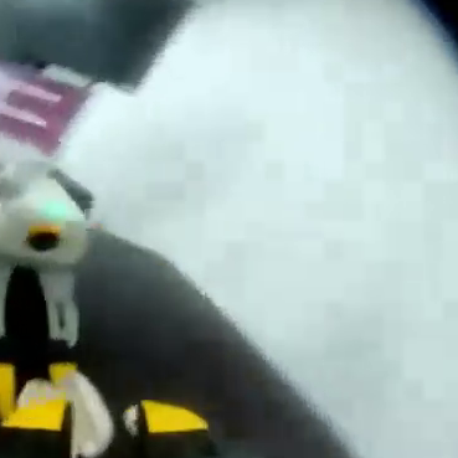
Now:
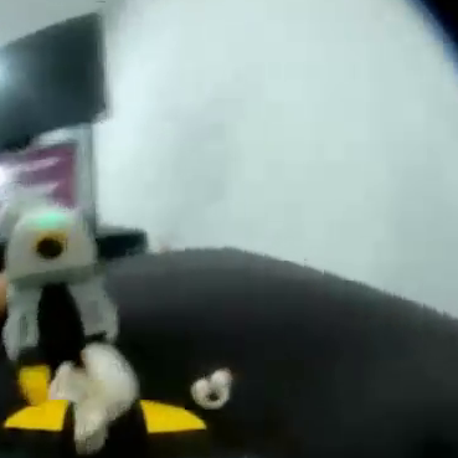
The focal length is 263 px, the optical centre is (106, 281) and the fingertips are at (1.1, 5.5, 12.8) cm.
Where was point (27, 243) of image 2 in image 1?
[26, 227]
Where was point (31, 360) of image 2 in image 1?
out of view
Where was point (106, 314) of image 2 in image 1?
[70, 320]
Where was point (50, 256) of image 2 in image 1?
[41, 248]
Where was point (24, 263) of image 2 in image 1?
[9, 241]
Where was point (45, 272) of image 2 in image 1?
[25, 256]
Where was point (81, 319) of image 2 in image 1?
[48, 319]
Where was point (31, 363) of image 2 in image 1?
out of view
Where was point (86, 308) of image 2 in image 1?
[53, 307]
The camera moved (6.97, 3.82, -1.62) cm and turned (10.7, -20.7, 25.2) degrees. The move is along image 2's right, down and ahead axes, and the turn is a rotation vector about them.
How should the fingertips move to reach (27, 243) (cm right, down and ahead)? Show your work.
In image 1: (26, 227)
Lens distortion: small
With the camera's turn undone = (26, 227) rotated by (-10.7, 20.7, -25.2) degrees = (117, 294)
Parallax in x = 117 - 27 = 90 px
Pixels from centre = 117 - 106 = 11 px
Depth = (focal length × move right - pixels from centre × move ahead) / parallax = (263 × 6.97 - 11 × (-1.62)) / 90 = (1833.11 - (-17.82)) / 90 = 1850.93 / 90 = 20.6 cm
Right of the camera ≈ -6.4 cm
Down from the camera ≈ -3.1 cm
From the fingertips = (right, down, depth) - fingertips = (-6.4, -3.1, 20.6) - (1.1, 5.5, 12.8) = (-7.5, -8.6, 7.8) cm
Between the fingers? no
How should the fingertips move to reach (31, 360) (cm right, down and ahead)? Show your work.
In image 1: out of view, so can't triangulate
Estimated depth ≈ 18.5 cm
Right of the camera ≈ -5.6 cm
Down from the camera ≈ 5.9 cm
From the fingertips = (right, down, depth) - fingertips = (-5.6, 5.9, 18.5) - (1.1, 5.5, 12.8) = (-6.7, 0.4, 5.7) cm
Between the fingers? no
